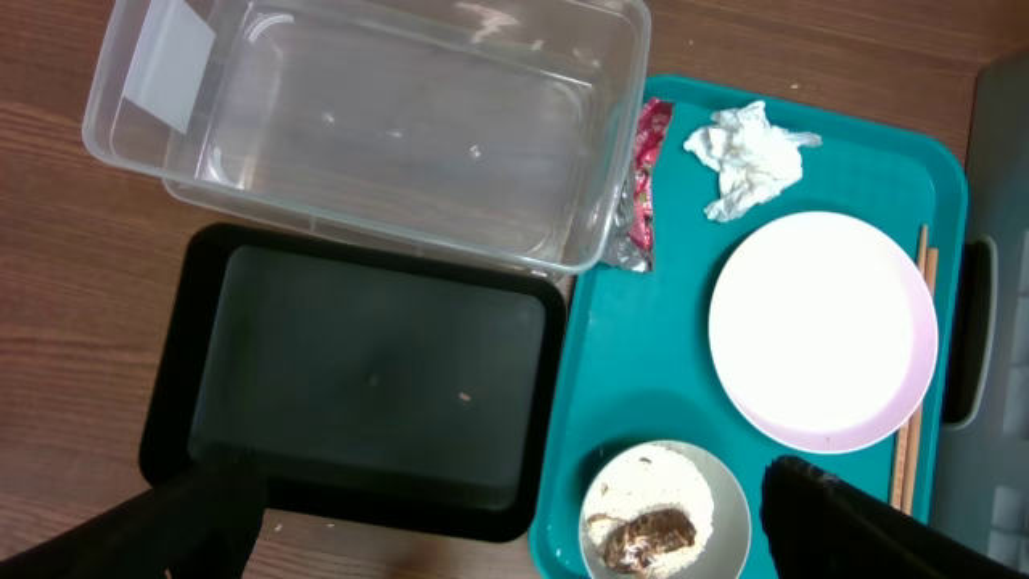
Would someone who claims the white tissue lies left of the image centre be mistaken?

Yes.

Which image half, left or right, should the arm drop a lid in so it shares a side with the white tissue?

Right.

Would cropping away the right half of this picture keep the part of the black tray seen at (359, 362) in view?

Yes.

